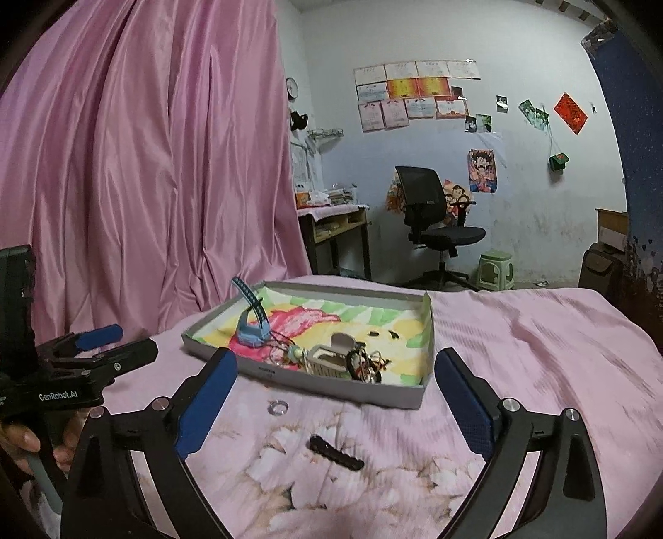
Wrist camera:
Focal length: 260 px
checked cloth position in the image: No checked cloth in view.
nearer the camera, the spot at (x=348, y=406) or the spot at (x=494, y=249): The spot at (x=348, y=406).
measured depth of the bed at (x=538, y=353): 0.257 metres.
